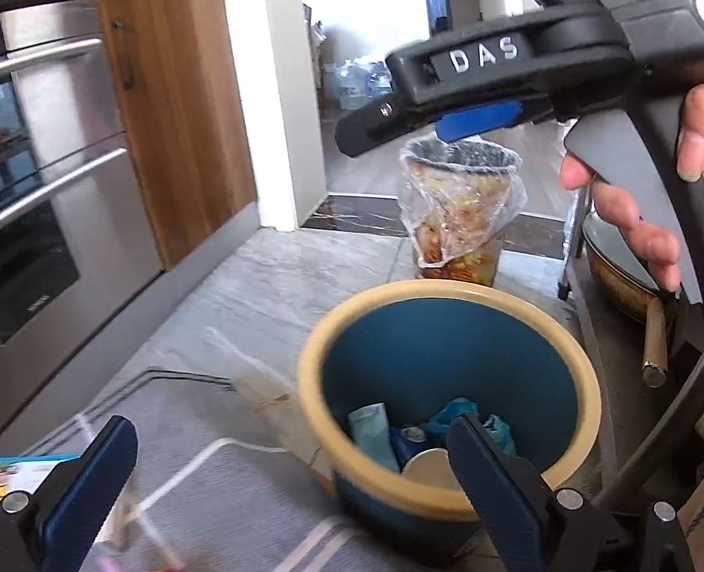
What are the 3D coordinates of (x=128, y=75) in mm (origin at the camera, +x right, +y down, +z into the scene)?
(-403, -417, 571)

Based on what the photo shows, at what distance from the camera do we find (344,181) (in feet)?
4.933

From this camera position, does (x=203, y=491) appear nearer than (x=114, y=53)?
Yes

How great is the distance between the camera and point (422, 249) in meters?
0.802

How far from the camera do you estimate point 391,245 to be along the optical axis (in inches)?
41.20

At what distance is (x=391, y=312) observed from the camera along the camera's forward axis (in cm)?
40.0

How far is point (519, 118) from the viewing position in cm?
20.1

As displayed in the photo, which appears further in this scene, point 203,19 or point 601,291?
point 203,19

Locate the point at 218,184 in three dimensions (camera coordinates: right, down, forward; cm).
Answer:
(-33.1, -26.5, 92.5)

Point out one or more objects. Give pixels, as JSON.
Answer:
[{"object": "wooden handle", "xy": [655, 341]}]

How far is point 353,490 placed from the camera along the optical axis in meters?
0.271

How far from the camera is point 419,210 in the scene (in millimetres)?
759

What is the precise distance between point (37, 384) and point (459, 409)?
648mm

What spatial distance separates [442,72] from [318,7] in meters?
3.806

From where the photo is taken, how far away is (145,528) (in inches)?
8.42

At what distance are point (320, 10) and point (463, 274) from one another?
3353 millimetres

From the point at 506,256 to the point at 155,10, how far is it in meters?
1.025

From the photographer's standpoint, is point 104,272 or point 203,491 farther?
point 104,272
